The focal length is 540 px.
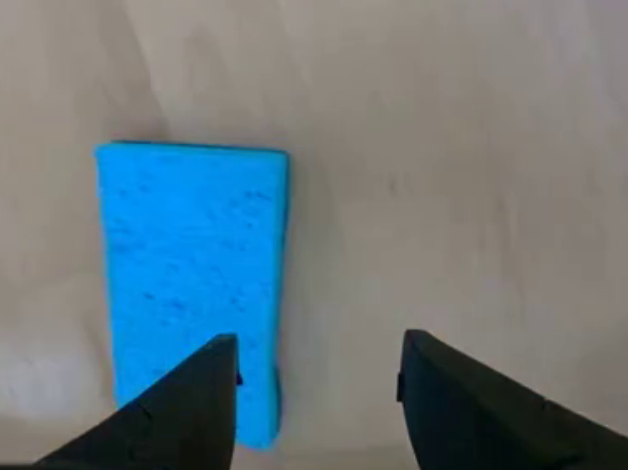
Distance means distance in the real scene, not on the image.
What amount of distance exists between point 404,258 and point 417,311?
1.8 centimetres

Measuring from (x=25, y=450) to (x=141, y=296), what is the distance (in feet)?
0.404

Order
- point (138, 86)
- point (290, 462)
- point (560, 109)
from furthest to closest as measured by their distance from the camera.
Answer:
point (290, 462)
point (138, 86)
point (560, 109)

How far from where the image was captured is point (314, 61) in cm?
16.0

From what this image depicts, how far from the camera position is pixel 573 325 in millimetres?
164

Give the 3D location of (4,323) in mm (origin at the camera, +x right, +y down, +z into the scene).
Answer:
(-132, 38, 216)

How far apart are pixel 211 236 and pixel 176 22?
0.219 feet

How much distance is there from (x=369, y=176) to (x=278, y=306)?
0.162ft

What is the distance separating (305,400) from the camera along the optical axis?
191 millimetres

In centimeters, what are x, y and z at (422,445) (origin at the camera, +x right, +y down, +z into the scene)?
(1.8, 3.6, 9.3)

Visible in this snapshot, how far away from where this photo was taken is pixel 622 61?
0.144m

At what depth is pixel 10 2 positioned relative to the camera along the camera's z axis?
0.577 ft

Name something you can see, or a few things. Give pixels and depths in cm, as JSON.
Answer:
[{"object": "flat blue sponge", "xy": [193, 275], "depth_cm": 17.0}]

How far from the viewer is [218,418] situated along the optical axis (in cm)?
8.0

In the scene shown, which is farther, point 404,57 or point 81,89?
point 81,89

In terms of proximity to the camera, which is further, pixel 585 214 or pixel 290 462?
pixel 290 462

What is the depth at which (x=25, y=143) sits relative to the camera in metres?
0.189

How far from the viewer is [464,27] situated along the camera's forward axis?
149 millimetres
